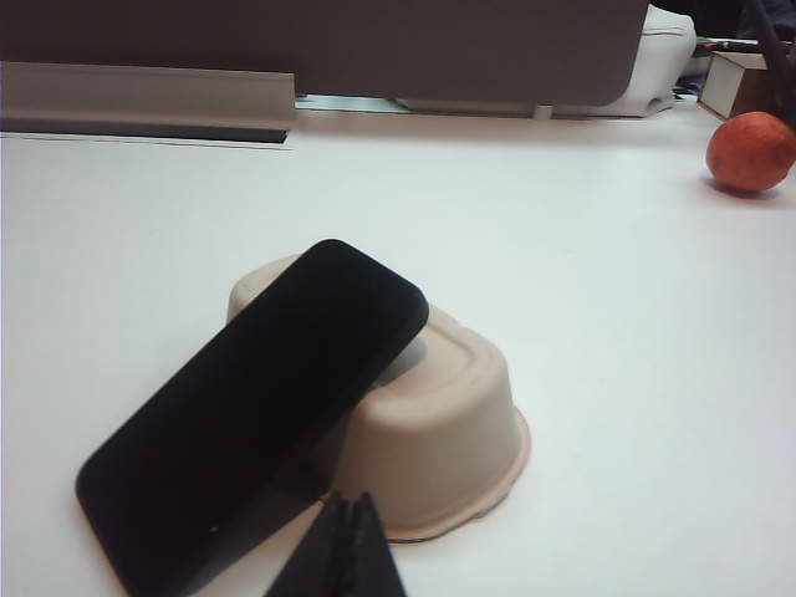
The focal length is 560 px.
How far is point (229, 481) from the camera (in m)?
0.221
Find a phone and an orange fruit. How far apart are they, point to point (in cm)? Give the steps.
Phone: pixel (255, 417), depth ≈ 23.5 cm
Orange fruit: pixel (751, 151), depth ≈ 54.3 cm
Difference across the image ≈ 43.7 cm
Depth difference = 54.3 - 23.5 = 30.8 cm
Total distance = √(difference across the image² + depth difference²) = √(43.7² + 30.8²) = 53.5 cm
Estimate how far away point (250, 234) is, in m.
0.460
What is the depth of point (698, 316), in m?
0.389
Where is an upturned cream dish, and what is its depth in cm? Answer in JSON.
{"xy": [440, 435], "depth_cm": 23.2}
